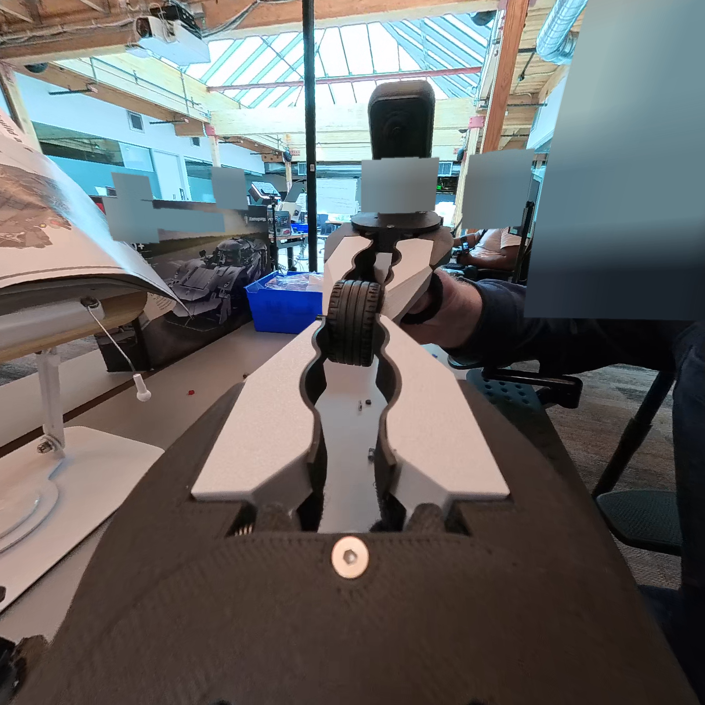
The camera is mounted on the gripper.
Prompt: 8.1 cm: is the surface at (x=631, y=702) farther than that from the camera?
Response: no

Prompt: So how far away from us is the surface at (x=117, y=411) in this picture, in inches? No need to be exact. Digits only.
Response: 16

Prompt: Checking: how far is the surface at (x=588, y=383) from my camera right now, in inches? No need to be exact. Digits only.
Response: 77

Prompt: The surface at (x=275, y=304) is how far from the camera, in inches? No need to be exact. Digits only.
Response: 25

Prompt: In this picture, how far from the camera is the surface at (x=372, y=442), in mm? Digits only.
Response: 360

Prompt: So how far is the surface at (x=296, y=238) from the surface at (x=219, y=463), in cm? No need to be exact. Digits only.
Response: 398

